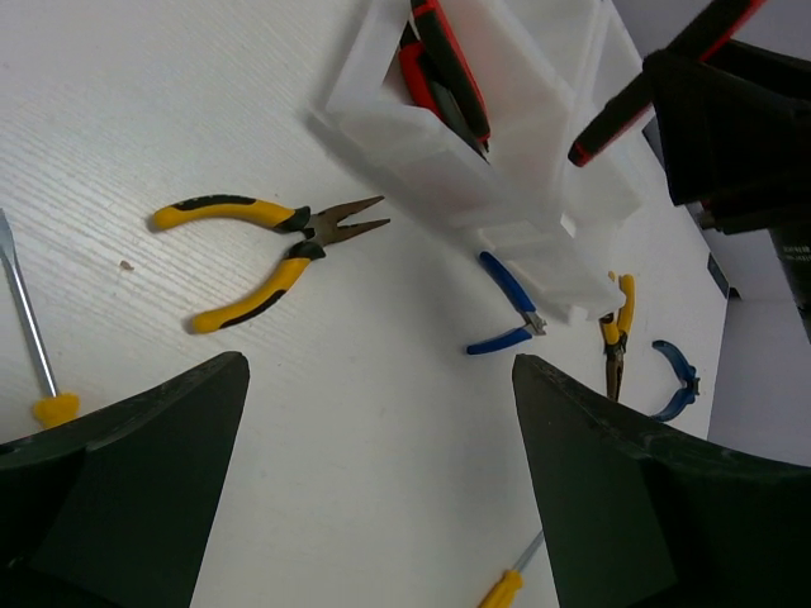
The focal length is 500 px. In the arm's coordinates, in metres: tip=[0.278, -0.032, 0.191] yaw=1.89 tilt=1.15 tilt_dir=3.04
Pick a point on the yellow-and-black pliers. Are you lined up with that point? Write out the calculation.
Yellow-and-black pliers: pixel (322, 231)
Where the gripper would land if lowered vertically: (178, 360)
Gap right in the image: about 0.085 m
Gap up in the image: about 0.087 m
Image right, in the arm's axes = (cos(yaw), sin(yaw)) = (cos(1.89), sin(1.89)) = (-0.314, 0.949)
Image up, in the arm's axes = (-sin(yaw), cos(yaw)) = (-0.949, -0.314)
Move = gap right * image right + gap up * image up = 0.085 * (-0.314, 0.949) + 0.087 * (-0.949, -0.314) = (-0.109, 0.053) m
New position = tip + move = (0.278, -0.032) + (-0.109, 0.053) = (0.169, 0.021) m
Length of the move = sqrt((-0.109)^2 + 0.053^2) = 0.121 m
Lined up (within 0.02 m)? 0.121 >= 0.02, so no
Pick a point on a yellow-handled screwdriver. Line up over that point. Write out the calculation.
Yellow-handled screwdriver: pixel (55, 411)
Where the gripper would land if lowered vertically: (178, 360)
Gap right in the image: about -0.058 m
Gap up in the image: about -0.024 m
Image right, in the arm's axes = (cos(yaw), sin(yaw)) = (cos(1.89), sin(1.89)) = (-0.314, 0.949)
Image up, in the arm's axes = (-sin(yaw), cos(yaw)) = (-0.949, -0.314)
Move = gap right * image right + gap up * image up = -0.058 * (-0.314, 0.949) + (-0.024) * (-0.949, -0.314) = (0.041, -0.048) m
New position = tip + move = (0.278, -0.032) + (0.041, -0.048) = (0.319, -0.080) m
Length of the move = sqrt(0.041^2 + (-0.048)^2) = 0.063 m
Already lined up (within 0.02 m)? 0.063 >= 0.02, so no
